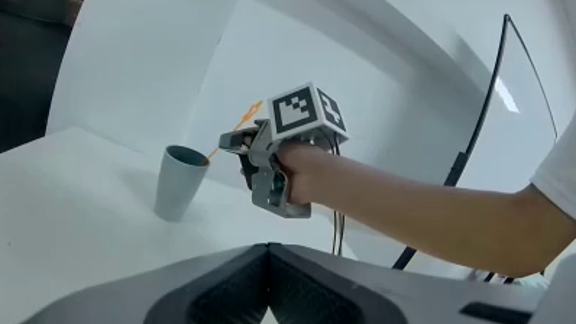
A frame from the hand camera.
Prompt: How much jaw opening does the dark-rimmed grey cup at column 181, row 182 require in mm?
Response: roughly 67 mm

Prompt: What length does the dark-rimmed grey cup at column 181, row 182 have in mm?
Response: roughly 133 mm

